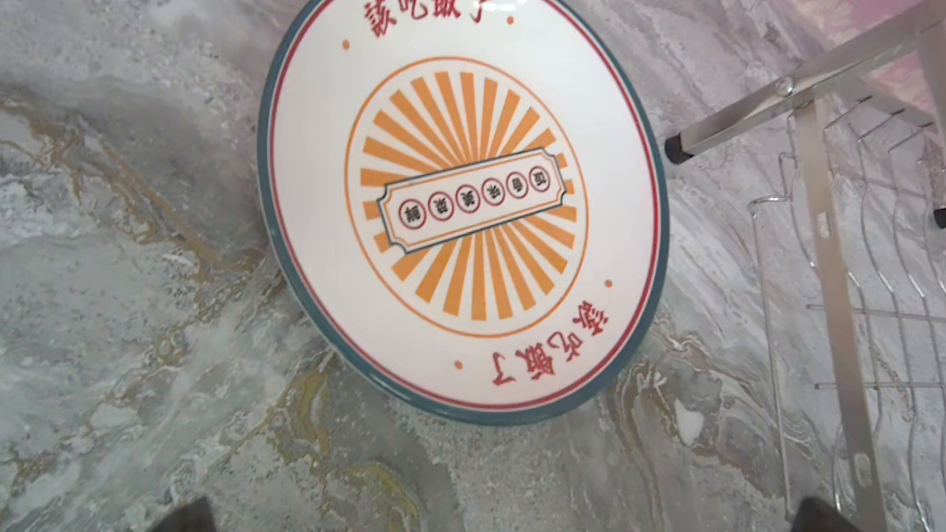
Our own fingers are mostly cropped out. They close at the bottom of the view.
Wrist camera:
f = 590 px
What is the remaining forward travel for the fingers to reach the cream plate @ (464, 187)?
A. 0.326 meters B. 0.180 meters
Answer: B
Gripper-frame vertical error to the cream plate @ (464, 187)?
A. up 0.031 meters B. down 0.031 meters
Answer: B
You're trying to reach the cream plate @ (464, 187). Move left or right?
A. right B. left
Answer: B
